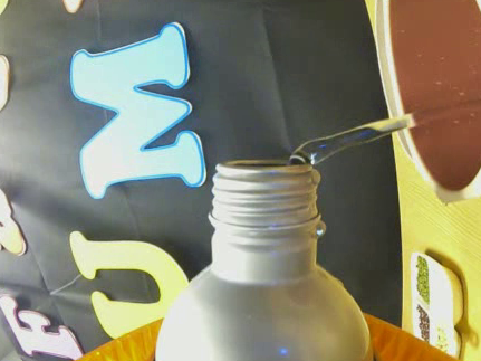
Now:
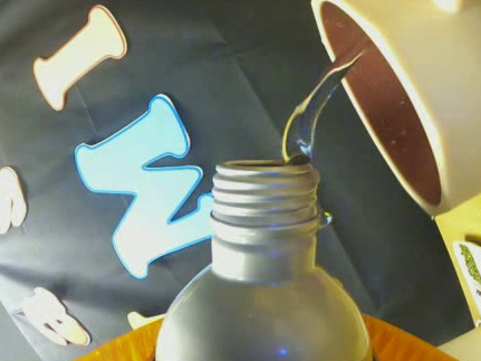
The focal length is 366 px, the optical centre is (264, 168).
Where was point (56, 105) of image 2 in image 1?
[71, 7]
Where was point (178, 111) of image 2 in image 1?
[187, 43]
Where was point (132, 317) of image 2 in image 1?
[74, 238]
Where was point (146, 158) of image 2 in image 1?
[141, 79]
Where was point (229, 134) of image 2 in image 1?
[230, 80]
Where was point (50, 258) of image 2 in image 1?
[13, 156]
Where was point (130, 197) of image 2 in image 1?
[111, 113]
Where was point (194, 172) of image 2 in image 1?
[183, 106]
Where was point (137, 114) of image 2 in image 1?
[147, 35]
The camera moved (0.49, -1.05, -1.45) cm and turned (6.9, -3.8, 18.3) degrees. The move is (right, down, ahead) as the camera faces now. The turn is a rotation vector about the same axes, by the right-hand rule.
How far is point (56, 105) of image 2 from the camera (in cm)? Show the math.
In image 1: (71, 7)
Lens distortion: too large to triangulate
Estimated depth ≈ 78.5 cm
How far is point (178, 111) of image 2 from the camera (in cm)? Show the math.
In image 1: (187, 43)
Lens distortion: too large to triangulate
Estimated depth ≈ 70.1 cm
